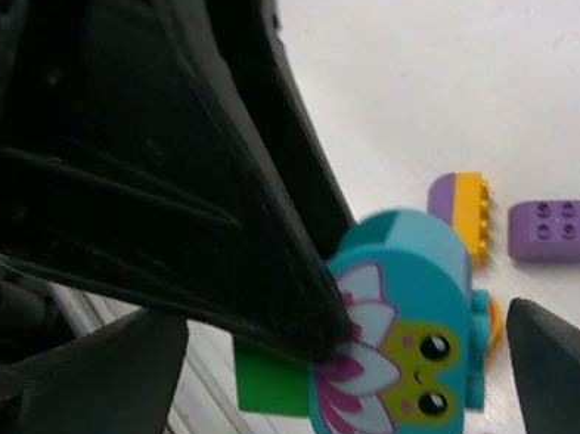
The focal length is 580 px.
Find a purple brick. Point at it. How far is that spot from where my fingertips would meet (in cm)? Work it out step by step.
Where the fingertips would meet: at (344, 312), depth ≈ 14.9 cm
Purple brick: at (549, 231), depth ≈ 38.2 cm
Forward = object depth − fingertip depth = 38.2 − 14.9 = 23.3 cm
Right of the fingertips ≈ 12.6 cm
Down from the fingertips ≈ -2.4 cm
Distance = √(forward² + right² + down²) = √(23.3² + 12.6² + (-2.4)²) = 26.6 cm
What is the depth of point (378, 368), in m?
0.14
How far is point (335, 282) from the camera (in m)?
0.13
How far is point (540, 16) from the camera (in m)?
0.50
